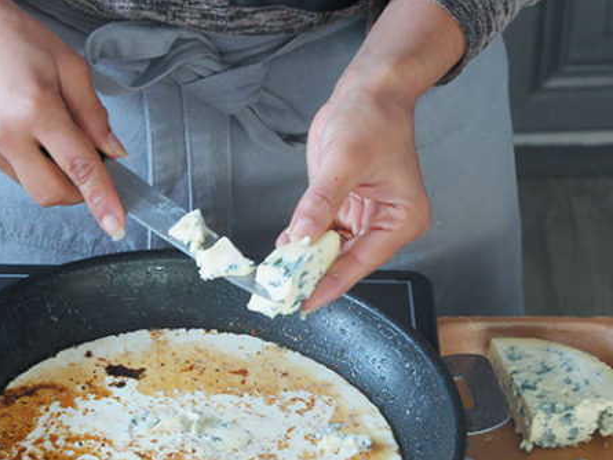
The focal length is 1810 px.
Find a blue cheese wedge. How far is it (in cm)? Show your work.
Pixel: (294, 273)
Edges: (251, 310), (336, 232)
Apparent span = sqrt((336 - 251)^2 + (310 - 232)^2) = 115 px
Actual span: about 5.7 cm
Depth = focal length * actual span / apparent span = 1810 * 5.7 / 115 = 89.7 cm
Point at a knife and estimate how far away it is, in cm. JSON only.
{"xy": [152, 210], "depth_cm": 94.5}
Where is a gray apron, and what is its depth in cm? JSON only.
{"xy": [234, 159], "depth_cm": 109.2}
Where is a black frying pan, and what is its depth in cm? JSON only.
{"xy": [171, 306], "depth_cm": 100.7}
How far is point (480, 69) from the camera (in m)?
1.12
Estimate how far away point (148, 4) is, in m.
1.01
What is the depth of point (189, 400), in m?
0.96
